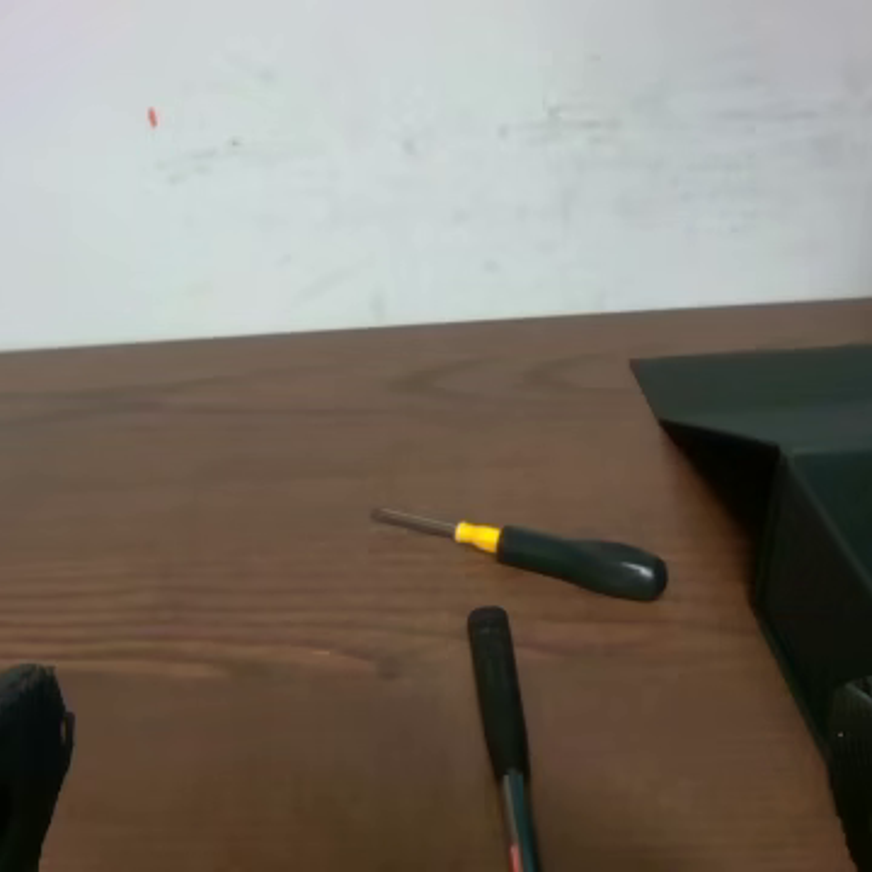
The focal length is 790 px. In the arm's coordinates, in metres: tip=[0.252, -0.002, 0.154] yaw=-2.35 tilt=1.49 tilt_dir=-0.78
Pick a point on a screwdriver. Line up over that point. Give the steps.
Screwdriver: pixel (609, 568)
Where the gripper would land: below the picture
Gap right in the picture: about 0.061 m
Gap up in the picture: about 0.203 m
Picture right, in the arm's axes = (cos(yaw), sin(yaw)) = (cos(-2.35), sin(-2.35)) = (-0.703, -0.711)
Picture up, in the arm's axes = (-sin(yaw), cos(yaw)) = (0.711, -0.703)
Move = gap right * picture right + gap up * picture up = 0.061 * (-0.703, -0.711) + 0.203 * (0.711, -0.703) = (0.101, -0.186) m
Target = tip + move = (0.252, -0.002) + (0.101, -0.186) = (0.353, -0.188) m
Distance to move = sqrt(0.101^2 + (-0.186)^2) = 0.212 m
Lined up to begin with (within 0.02 m)? 0.212 >= 0.02, so no
